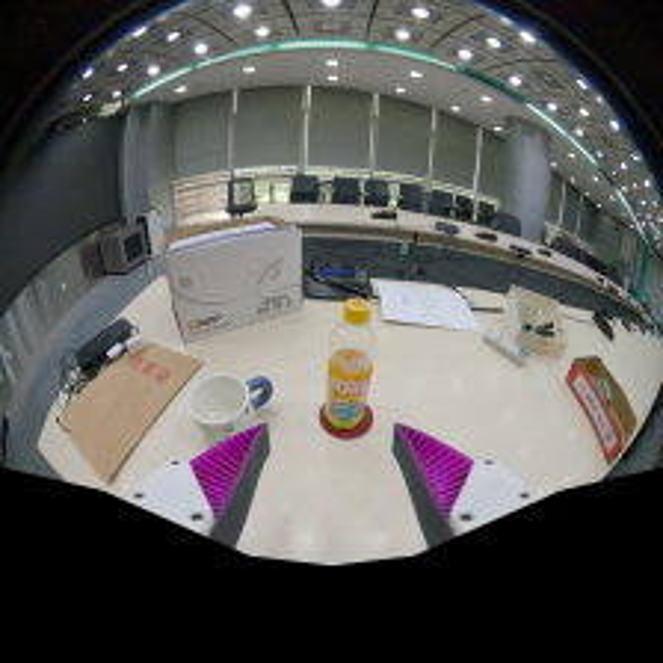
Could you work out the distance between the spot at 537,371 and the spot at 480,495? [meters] About 0.654 m
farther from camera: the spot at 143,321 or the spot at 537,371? The spot at 143,321
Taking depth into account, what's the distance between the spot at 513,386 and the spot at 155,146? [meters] About 5.323 m
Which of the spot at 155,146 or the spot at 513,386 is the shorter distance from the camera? The spot at 513,386
